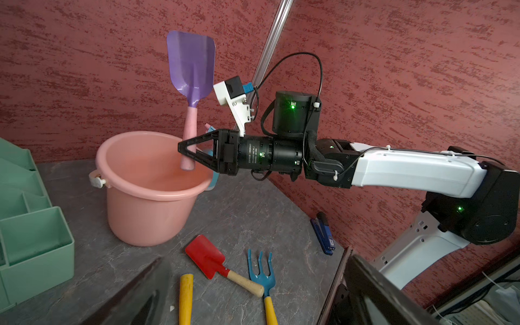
Q: In the picture, does the red flat-bladed spade sit to the left or to the right of the jaws of the gripper?
A: left
Q: Looking at the image, are the gripper's fingertips to the left or to the right of the pink bucket at <152, 192>?
A: right
Q: Is the pink bucket at <152, 192> at a larger or smaller distance from the camera than the red flat-bladed spade? Say farther or closer.
A: closer
